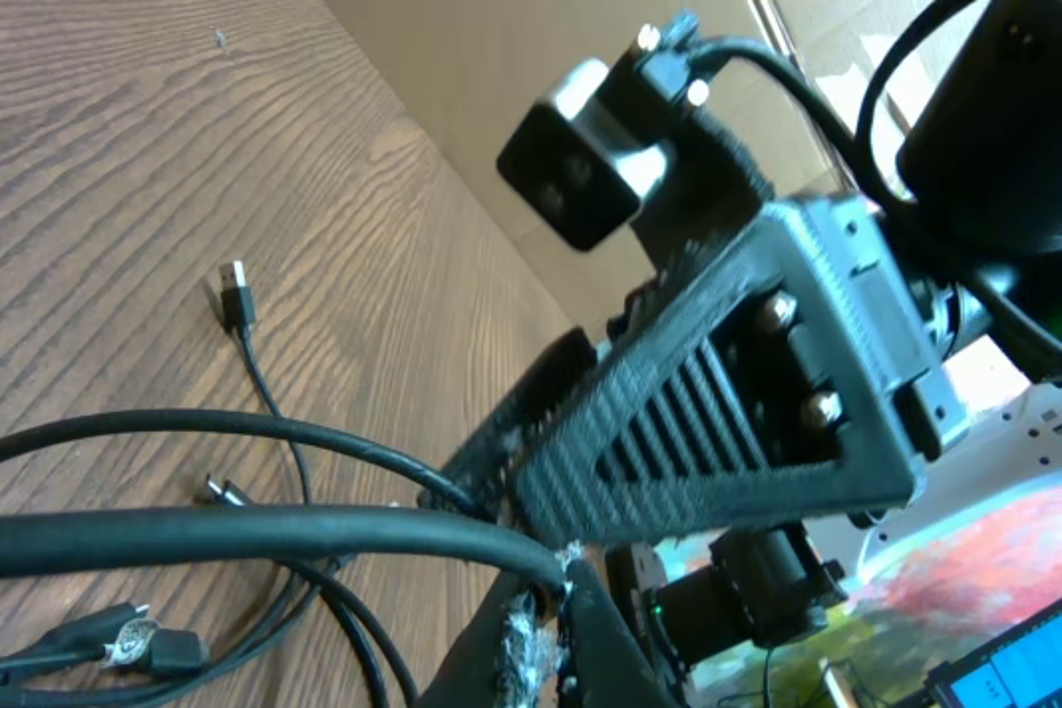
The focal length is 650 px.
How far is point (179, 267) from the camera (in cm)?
29.9
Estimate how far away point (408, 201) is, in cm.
62.9
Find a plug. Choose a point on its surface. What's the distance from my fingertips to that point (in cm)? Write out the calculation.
Where the fingertips would meet: pixel (551, 588), depth: about 9.5 cm
Plug: pixel (235, 295), depth: about 30.2 cm
Ahead = object depth - fingertip depth = 30.2 - 9.5 = 20.7 cm
Right of the fingertips: about -15.1 cm
Down from the fingertips: about -6.4 cm
Distance = sqrt(ahead^2 + right^2 + down^2) = sqrt(20.7^2 + (-15.1)^2 + (-6.4)^2) = 26.4 cm
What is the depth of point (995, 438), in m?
0.431
